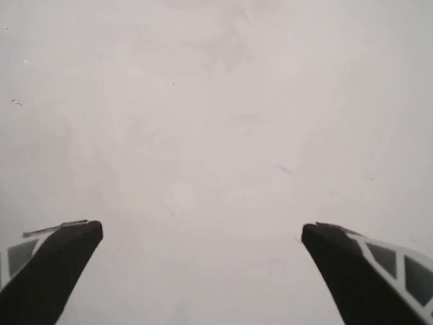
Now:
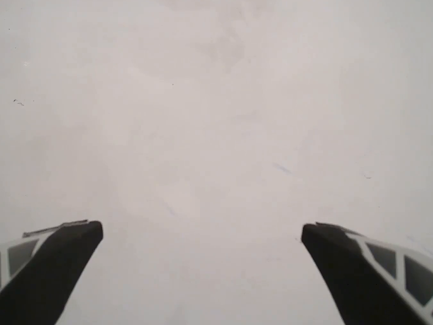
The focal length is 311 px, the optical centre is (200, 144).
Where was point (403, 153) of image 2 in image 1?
[404, 153]
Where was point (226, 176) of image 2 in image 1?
[227, 176]
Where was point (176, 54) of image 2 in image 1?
[176, 53]
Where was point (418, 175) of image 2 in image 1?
[419, 175]
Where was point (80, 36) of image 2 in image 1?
[79, 35]
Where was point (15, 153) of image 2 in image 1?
[14, 154]
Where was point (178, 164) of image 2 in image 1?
[178, 164]
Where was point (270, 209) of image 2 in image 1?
[270, 209]
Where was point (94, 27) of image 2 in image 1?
[93, 26]
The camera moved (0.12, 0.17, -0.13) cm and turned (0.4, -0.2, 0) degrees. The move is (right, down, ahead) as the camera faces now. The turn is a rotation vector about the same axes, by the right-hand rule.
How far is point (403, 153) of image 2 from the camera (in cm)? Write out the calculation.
Same point in image 1: (404, 153)
Lens distortion: too large to triangulate
Depth by eye: about 21.3 cm
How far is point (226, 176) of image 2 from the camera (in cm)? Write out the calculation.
Same point in image 1: (227, 176)
Lens distortion: small
Corrected for the turn = (227, 176) rotated by (-0.4, 0.2, 0) degrees = (228, 178)
Parallax in x = 228 - 226 = 2 px, too small to triangulate
Depth by eye: about 22.0 cm
